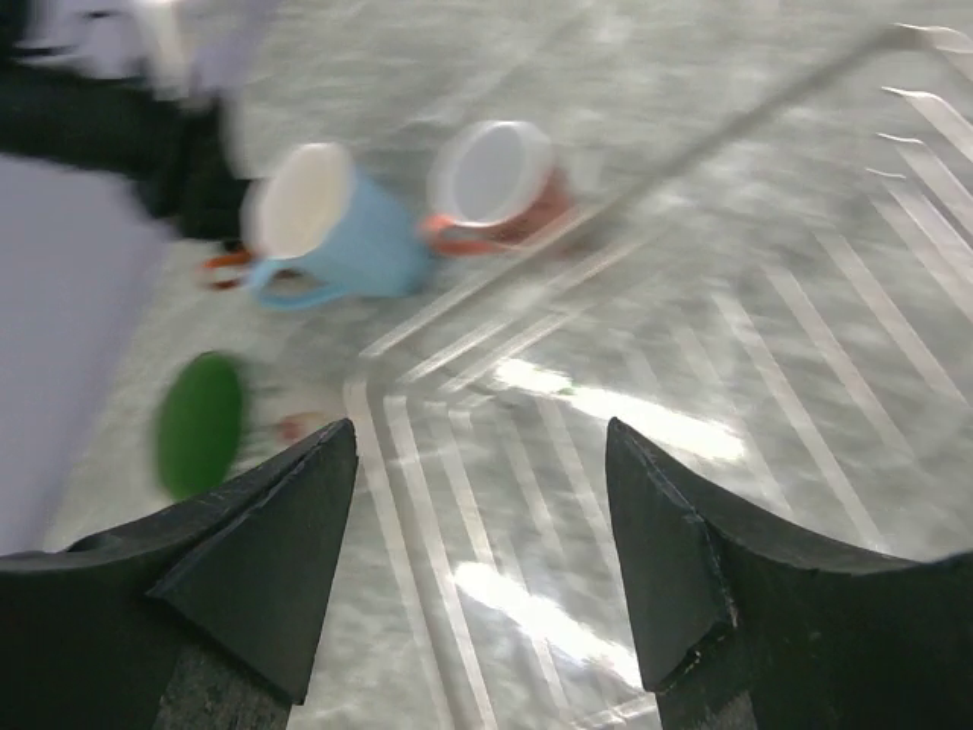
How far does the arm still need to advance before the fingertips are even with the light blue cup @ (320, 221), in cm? The light blue cup @ (320, 221): 23.4 cm.
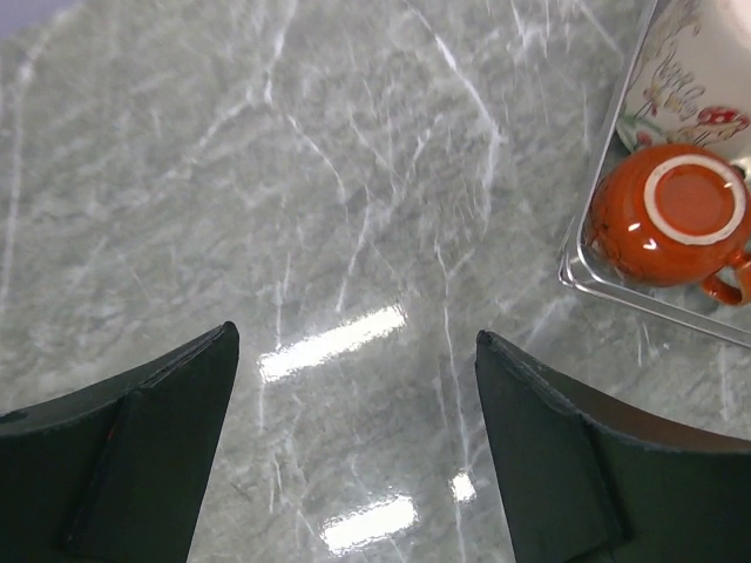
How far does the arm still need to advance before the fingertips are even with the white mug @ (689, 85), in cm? The white mug @ (689, 85): 15.0 cm.
